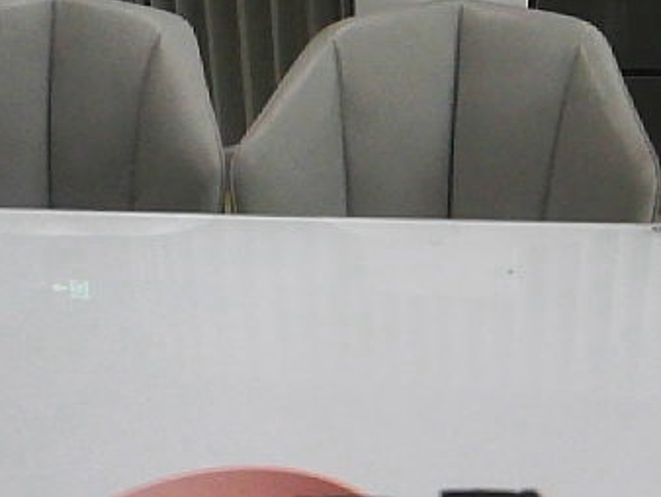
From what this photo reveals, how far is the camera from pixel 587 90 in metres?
1.17

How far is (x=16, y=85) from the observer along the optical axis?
1.28 m

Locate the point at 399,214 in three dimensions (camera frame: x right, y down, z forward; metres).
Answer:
(0.091, -0.045, 1.252)

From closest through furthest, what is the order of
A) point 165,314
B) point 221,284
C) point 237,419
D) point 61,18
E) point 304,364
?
point 237,419
point 304,364
point 165,314
point 221,284
point 61,18

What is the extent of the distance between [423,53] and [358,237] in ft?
1.50

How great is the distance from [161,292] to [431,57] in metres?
0.63

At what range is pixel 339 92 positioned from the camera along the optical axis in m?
1.24

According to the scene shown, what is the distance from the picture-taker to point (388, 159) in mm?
1246

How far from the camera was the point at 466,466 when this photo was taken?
505mm

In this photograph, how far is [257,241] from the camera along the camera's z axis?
2.913 feet

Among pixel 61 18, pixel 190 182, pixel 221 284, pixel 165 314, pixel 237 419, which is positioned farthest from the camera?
pixel 61 18

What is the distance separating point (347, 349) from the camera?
657 mm

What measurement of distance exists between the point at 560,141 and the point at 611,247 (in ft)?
1.27

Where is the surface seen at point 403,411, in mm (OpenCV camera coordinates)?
(44, 98, 567)

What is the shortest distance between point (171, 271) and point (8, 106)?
1.847 feet

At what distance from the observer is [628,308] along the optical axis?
70.4 cm

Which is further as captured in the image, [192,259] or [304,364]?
[192,259]

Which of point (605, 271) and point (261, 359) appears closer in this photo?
point (261, 359)

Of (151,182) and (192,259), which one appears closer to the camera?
(192,259)

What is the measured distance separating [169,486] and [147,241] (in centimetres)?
50.4

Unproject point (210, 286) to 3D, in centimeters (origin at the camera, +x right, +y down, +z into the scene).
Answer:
(-9.7, 3.1, 78.4)

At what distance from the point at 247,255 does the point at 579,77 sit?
55.4 cm

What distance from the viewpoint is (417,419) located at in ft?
1.83
